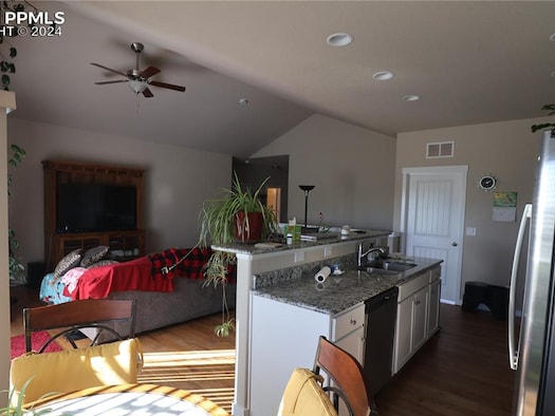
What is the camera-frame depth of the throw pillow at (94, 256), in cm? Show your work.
Opposite edges: (79, 264), (109, 248)
True size across the view ≈ 39.4 cm
Size in pixels = sqrt((109 - 79)^2 + (264 - 248)^2) = 34 px
Focal length ≈ 360 px
Distance from the camera = focal length * true size / size in pixels = 360 * 39.4 / 34 = 417.2 cm
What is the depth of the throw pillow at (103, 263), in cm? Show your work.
Opposite edges: (87, 267), (119, 262)
True size across the view ≈ 35.5 cm
Size in pixels = sqrt((119 - 87)^2 + (267 - 262)^2) = 32 px
Distance from the camera = focal length * true size / size in pixels = 360 * 35.5 / 32 = 399.4 cm
